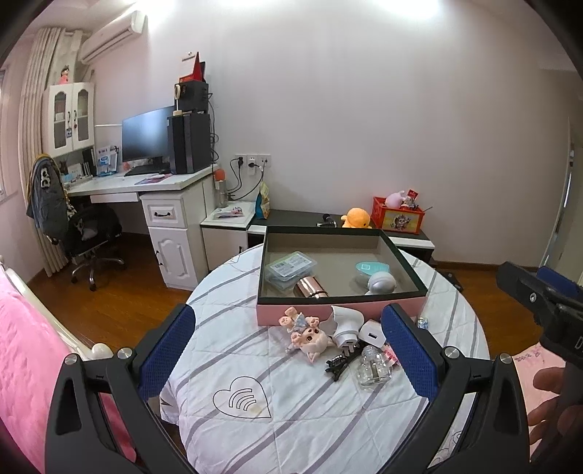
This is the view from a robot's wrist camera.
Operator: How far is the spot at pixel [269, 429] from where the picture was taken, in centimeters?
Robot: 18.3 centimeters
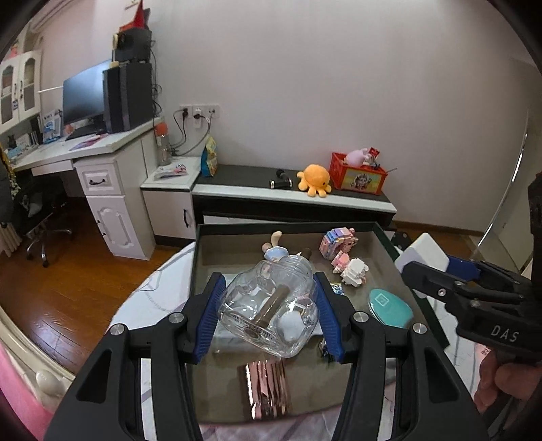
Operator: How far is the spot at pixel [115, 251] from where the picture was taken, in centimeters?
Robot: 106.8 centimeters
